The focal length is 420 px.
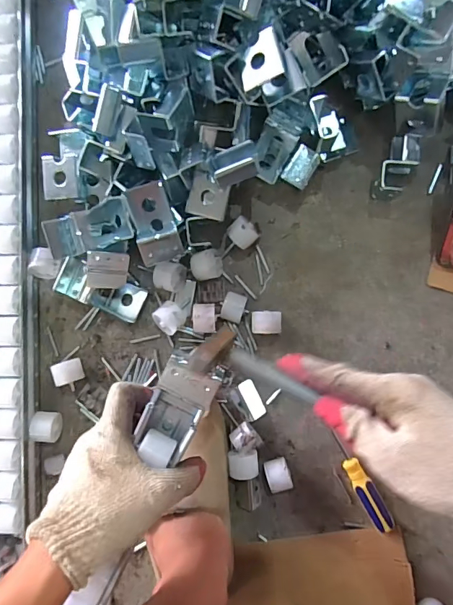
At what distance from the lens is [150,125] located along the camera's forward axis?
446mm

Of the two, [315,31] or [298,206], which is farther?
[298,206]

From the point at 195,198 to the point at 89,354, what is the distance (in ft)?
0.762

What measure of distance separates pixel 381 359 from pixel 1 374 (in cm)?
45.0

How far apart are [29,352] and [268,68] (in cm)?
41.2

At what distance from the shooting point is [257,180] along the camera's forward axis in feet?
1.706

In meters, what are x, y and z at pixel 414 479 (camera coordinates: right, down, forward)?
(0.113, 0.106, 0.252)

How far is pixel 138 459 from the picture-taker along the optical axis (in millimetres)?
321

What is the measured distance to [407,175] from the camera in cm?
50.8

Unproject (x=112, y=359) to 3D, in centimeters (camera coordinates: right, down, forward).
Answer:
(-14.1, 7.0, 52.2)

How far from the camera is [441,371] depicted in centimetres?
50.2

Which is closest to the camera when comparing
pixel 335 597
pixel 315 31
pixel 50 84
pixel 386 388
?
pixel 386 388

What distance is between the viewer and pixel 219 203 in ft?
1.553

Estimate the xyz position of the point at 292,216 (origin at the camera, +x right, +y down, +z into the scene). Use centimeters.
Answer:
(8.2, -10.6, 51.8)

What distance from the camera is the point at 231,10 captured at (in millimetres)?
393

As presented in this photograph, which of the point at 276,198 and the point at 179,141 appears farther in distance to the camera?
the point at 276,198

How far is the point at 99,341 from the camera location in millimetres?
523

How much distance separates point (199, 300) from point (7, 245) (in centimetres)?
23.2

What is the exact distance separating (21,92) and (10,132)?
5.0 cm

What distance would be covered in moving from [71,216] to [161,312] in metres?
0.144

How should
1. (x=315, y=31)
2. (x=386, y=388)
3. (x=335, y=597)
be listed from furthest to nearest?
(x=335, y=597), (x=315, y=31), (x=386, y=388)

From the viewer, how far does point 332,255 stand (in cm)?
51.4
